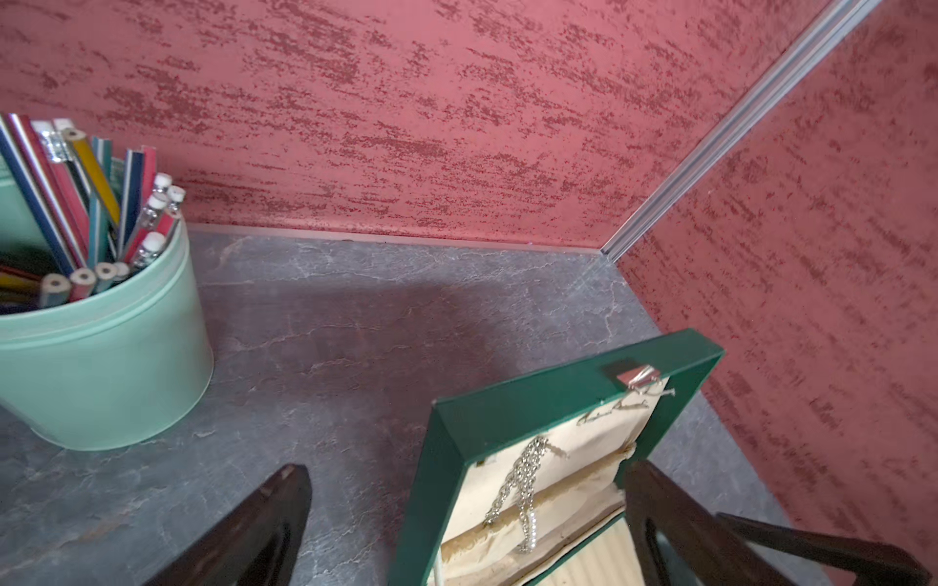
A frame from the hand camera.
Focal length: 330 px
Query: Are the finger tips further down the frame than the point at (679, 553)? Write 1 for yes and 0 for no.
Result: 0
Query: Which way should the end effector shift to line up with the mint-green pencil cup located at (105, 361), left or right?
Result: left
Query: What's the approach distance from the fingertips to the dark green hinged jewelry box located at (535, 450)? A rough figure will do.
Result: around 3 inches
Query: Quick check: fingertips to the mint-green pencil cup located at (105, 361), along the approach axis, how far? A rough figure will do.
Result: around 3 inches
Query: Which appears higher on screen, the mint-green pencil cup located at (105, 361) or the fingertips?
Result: the mint-green pencil cup located at (105, 361)
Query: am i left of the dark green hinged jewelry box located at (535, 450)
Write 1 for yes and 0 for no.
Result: 1
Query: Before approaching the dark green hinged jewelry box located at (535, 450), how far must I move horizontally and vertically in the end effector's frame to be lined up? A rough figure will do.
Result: 2 inches to the right, 3 inches down
